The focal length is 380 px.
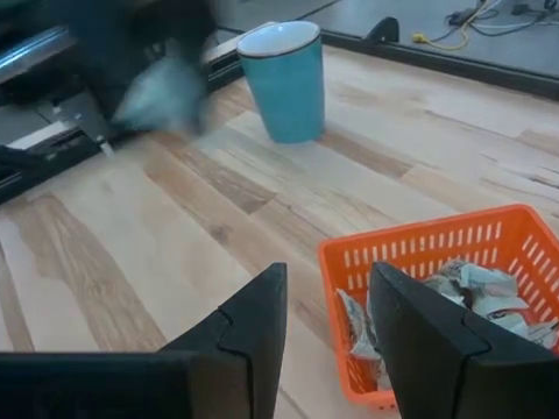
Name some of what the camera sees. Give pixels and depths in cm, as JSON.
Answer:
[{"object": "pale blue mug", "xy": [283, 80], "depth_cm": 41.5}]

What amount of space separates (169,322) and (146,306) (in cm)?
3.2

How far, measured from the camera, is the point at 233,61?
0.687 metres

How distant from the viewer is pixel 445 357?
0.063 meters

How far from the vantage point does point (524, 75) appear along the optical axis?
45.4 cm

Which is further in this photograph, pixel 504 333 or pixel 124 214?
pixel 124 214

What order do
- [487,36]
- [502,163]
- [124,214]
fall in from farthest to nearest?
[487,36], [124,214], [502,163]

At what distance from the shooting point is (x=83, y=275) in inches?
15.07

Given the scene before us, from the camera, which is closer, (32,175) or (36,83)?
(36,83)

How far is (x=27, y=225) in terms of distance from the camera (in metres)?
0.465

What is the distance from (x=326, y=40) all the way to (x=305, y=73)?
31.8 centimetres

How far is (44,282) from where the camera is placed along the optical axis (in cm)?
38.8

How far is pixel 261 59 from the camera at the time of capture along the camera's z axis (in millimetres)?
403

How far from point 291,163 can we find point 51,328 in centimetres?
29.0

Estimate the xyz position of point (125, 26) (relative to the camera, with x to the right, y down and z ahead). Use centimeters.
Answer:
(-6.6, -7.9, 16.5)

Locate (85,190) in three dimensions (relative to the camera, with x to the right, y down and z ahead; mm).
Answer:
(-249, -25, 495)

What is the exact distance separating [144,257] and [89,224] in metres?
0.108

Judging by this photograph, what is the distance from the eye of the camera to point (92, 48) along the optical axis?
0.552 feet
